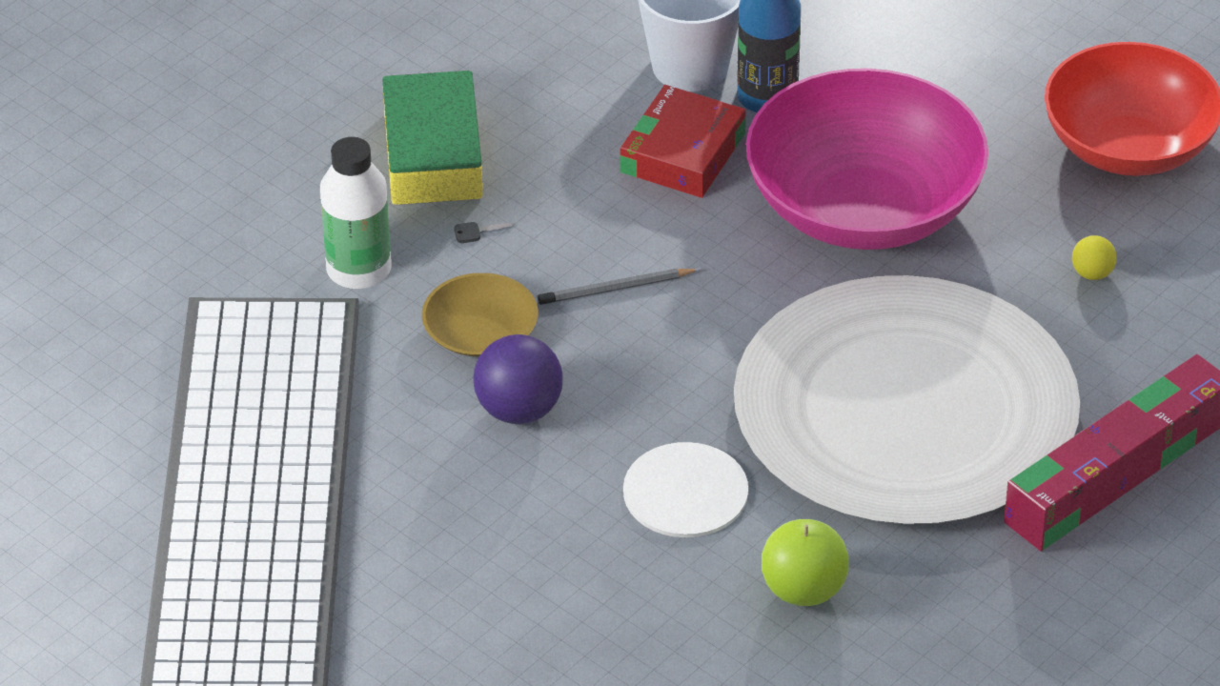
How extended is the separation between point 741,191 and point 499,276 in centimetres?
22.0

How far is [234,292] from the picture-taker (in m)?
3.141

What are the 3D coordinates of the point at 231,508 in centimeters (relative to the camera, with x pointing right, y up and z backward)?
(-27.5, -12.0, -295.8)

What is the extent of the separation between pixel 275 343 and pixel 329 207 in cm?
11.2

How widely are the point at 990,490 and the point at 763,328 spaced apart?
0.759ft

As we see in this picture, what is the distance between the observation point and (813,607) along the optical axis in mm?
2910

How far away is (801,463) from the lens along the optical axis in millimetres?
2994

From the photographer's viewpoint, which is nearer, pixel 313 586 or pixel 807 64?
pixel 313 586

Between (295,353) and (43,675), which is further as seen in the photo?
(295,353)

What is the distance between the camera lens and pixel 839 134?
10.625 feet

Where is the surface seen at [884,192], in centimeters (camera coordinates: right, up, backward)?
(21.6, 11.8, -320.9)

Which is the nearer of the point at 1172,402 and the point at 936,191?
the point at 1172,402

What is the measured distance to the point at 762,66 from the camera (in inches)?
127.81

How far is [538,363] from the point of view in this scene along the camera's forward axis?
9.839 feet

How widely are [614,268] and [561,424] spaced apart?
17.2 centimetres

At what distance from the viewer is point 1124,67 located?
327.9cm

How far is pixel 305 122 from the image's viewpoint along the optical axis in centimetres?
327.9
